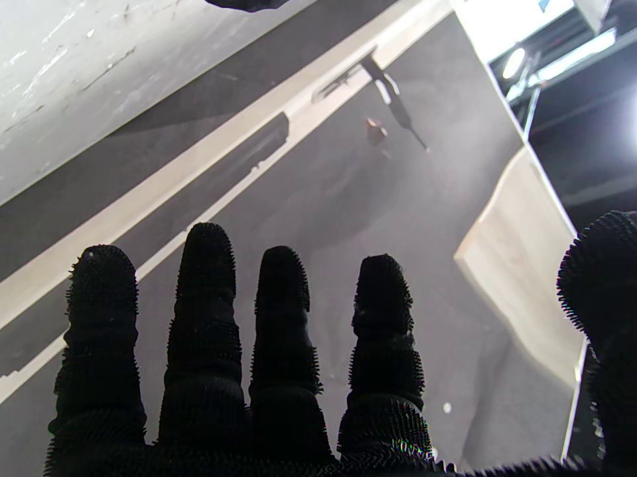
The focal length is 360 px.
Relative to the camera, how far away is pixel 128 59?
0.35 metres

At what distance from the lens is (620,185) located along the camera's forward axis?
302.9 centimetres

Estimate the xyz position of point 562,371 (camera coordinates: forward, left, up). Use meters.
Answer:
(1.033, -0.647, -0.356)

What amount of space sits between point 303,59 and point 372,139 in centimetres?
21.0

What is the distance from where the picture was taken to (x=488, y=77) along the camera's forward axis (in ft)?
3.57

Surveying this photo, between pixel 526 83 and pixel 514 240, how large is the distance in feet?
8.92

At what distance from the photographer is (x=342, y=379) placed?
629mm

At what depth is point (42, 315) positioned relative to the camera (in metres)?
0.38

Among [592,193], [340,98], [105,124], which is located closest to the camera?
[105,124]

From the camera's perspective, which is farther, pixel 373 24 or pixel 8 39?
pixel 373 24

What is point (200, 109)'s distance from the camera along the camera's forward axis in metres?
0.56

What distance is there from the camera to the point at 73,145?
16.09 inches

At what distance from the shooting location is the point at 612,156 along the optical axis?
3067 mm

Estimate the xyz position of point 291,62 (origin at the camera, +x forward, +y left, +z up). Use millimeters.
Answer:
(688, 53, 334)

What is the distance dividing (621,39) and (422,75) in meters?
3.25

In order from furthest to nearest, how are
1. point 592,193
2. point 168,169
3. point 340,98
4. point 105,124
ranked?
point 592,193 > point 340,98 > point 168,169 > point 105,124

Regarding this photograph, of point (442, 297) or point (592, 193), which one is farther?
point (592, 193)

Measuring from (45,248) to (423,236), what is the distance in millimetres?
685

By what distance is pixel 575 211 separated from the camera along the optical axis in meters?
3.23

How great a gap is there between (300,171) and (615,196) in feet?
10.98

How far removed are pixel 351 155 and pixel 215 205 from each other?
310mm

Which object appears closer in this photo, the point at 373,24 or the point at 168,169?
the point at 168,169

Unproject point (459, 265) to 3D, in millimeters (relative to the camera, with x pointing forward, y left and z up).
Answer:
(863, -317, -61)
